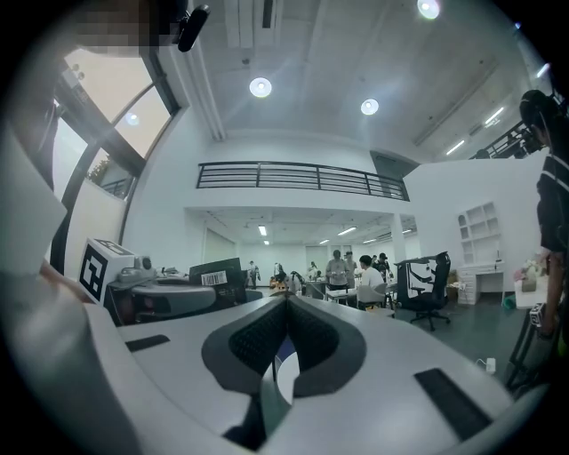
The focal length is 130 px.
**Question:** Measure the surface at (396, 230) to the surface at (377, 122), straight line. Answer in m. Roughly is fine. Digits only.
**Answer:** 4.5

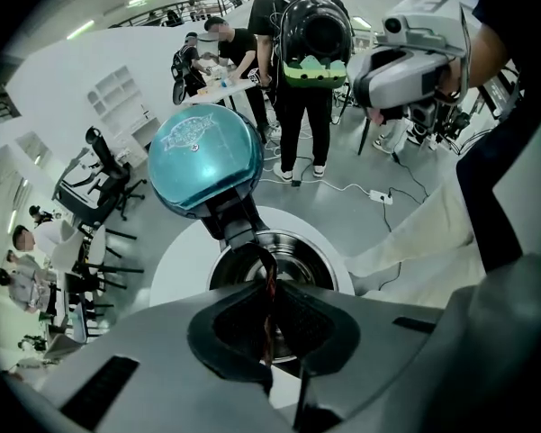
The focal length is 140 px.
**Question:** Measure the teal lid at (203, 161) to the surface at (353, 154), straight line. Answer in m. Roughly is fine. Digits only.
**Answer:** 1.6

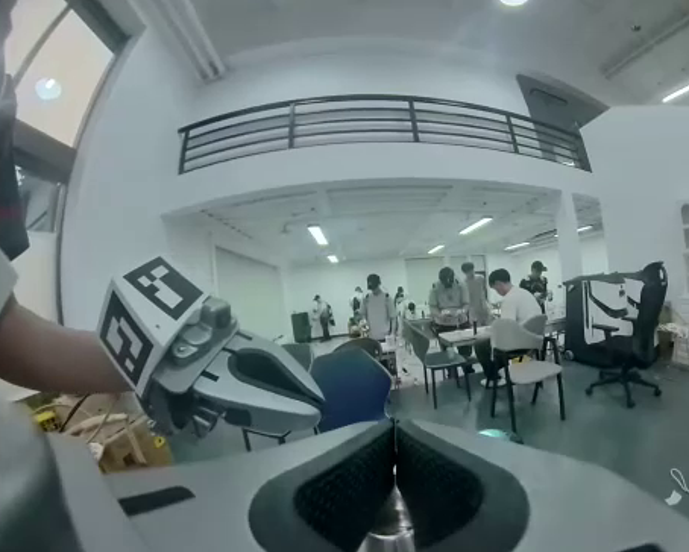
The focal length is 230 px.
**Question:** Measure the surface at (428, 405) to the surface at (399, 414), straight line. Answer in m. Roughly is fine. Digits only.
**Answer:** 0.3

